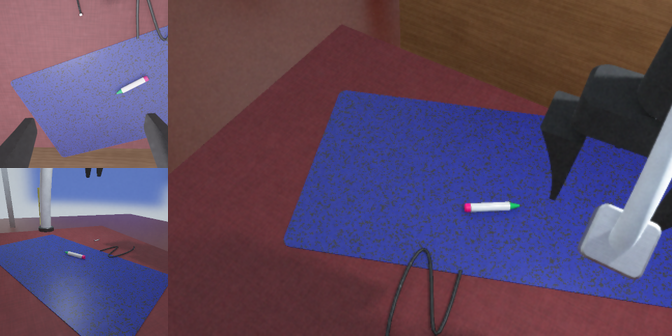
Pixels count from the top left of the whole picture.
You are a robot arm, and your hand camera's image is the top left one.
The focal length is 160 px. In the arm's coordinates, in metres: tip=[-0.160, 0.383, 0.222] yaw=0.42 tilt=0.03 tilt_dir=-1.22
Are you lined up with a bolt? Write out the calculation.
Bolt: pixel (79, 9)
Where the gripper would land: (86, 32)
Offset right in the image ≈ -0.013 m
Offset up in the image ≈ 0.047 m
Image right, in the arm's axes = (cos(yaw), sin(yaw)) = (cos(0.42), sin(0.42)) = (0.913, 0.408)
Image up, in the arm's axes = (-sin(yaw), cos(yaw)) = (-0.408, 0.913)
Move = offset right × image right + offset up × image up = -0.013 × (0.913, 0.408) + 0.047 × (-0.408, 0.913) = (-0.031, 0.038) m
Goal = tip + move = (-0.160, 0.383) + (-0.031, 0.038) = (-0.191, 0.421) m
Length of the move = √((-0.031)² + 0.038²) = 0.049 m
Lined up (within 0.02 m)? 0.049 ≥ 0.02, so no
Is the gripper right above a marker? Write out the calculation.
Marker: pixel (133, 85)
Where the gripper would land: (86, 32)
Offset right in the image ≈ 0.113 m
Offset up in the image ≈ -0.130 m
Image right, in the arm's axes = (cos(yaw), sin(yaw)) = (cos(0.42), sin(0.42)) = (0.913, 0.408)
Image up, in the arm's axes = (-sin(yaw), cos(yaw)) = (-0.408, 0.913)
Move = offset right × image right + offset up × image up = 0.113 × (0.913, 0.408) + (-0.130) × (-0.408, 0.913) = (0.156, -0.073) m
Goal = tip + move = (-0.160, 0.383) + (0.156, -0.073) = (-0.004, 0.310) m
Length of the move = √(0.156² + (-0.073)²) = 0.172 m
Lined up (within 0.02 m)? 0.172 ≥ 0.02, so no
